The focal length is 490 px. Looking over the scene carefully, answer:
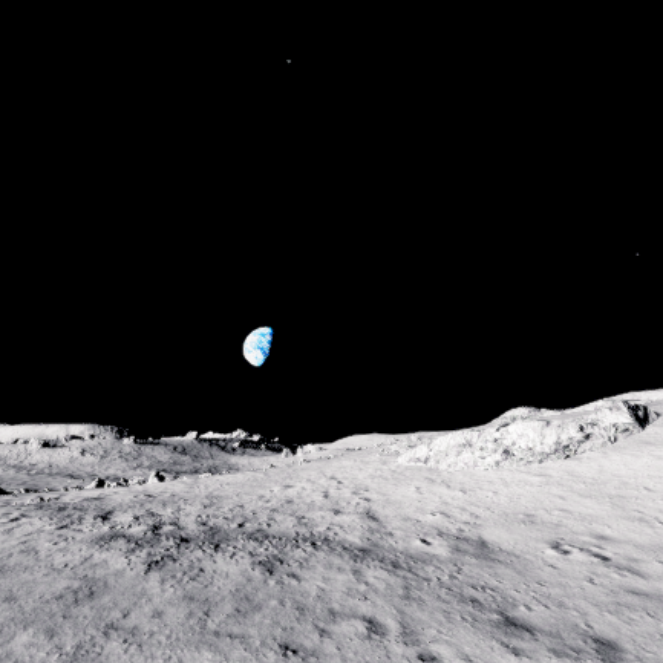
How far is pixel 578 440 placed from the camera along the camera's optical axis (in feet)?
86.9

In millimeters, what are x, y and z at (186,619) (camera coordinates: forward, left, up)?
(11026, 3406, -6843)

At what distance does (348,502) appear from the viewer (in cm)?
2453

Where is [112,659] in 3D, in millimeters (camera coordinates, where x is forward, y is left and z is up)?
(9215, 4300, -6515)

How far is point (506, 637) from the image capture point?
10084 mm

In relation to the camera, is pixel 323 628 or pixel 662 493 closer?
pixel 323 628

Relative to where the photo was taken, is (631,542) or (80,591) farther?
(631,542)

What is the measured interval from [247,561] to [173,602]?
12.1 ft

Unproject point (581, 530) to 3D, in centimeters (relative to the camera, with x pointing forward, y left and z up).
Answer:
(1671, -901, -729)

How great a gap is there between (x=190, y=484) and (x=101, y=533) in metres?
19.6

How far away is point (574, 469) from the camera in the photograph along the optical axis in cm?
2436

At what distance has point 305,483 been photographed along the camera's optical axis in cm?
3231

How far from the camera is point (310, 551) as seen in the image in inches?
642

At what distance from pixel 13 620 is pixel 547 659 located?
11.8 metres

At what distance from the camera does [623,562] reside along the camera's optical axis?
13.8 meters

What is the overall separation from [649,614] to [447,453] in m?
19.0

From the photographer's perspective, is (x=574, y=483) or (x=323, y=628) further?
(x=574, y=483)

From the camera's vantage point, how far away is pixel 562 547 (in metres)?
15.4

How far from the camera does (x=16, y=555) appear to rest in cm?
1659

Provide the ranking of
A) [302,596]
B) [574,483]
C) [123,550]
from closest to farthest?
[302,596] < [123,550] < [574,483]

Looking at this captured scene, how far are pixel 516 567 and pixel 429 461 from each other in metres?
17.0

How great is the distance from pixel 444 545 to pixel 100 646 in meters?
11.1

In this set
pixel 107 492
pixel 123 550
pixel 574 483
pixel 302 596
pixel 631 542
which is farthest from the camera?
pixel 107 492
